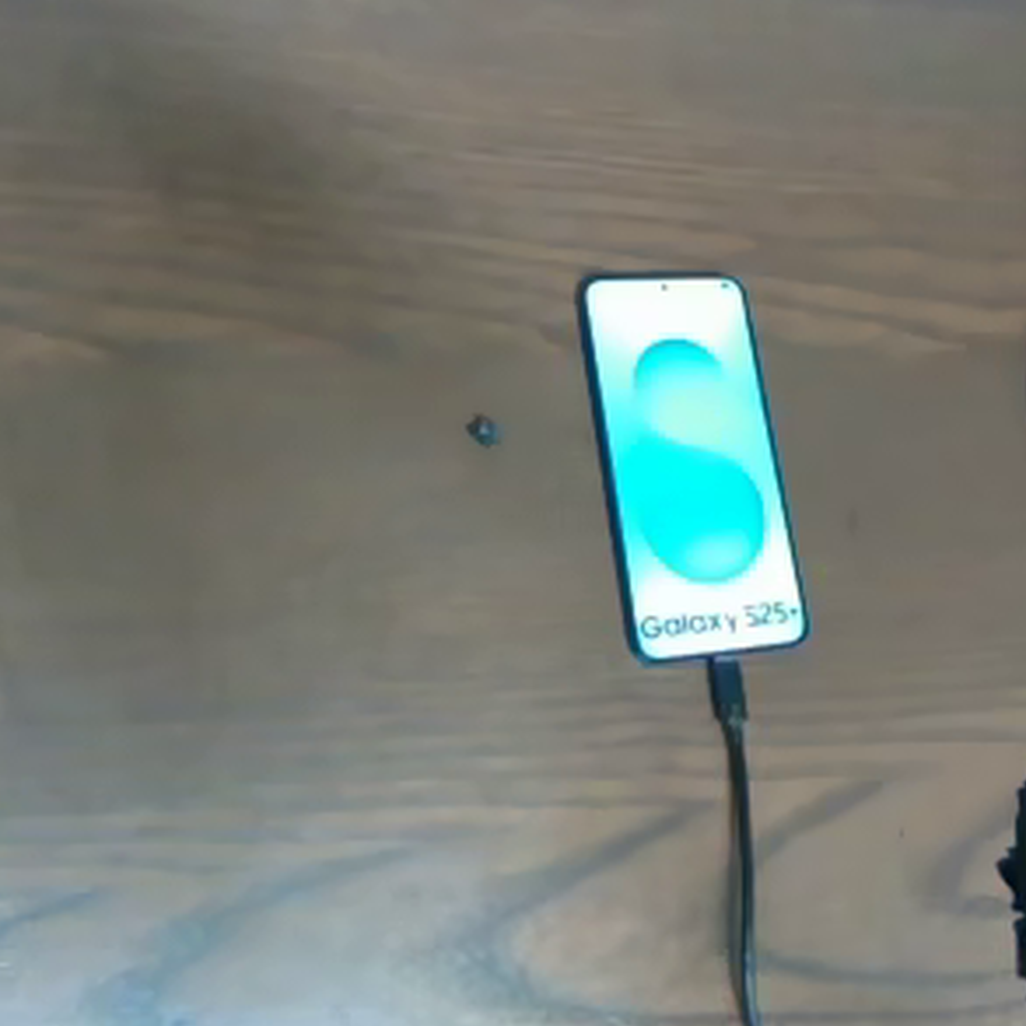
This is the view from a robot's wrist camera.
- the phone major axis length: 16 centimeters.
